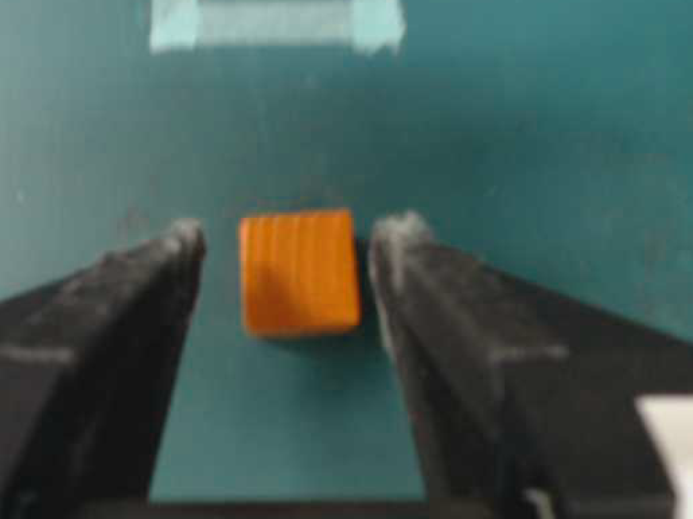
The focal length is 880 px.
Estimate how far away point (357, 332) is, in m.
0.206
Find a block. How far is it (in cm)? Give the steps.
Position in the image: (299, 272)
Edge pixels: (294, 212), (304, 336)
Size in pixels = √((304 - 294)² + (336 - 212)²) = 124 px
Physical size ≈ 2.6 cm
Distance from the camera = focal length × physical size / size in pixels = 880 × 2.6 / 124 = 18.5 cm
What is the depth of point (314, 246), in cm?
18.3
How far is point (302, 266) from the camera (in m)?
0.182
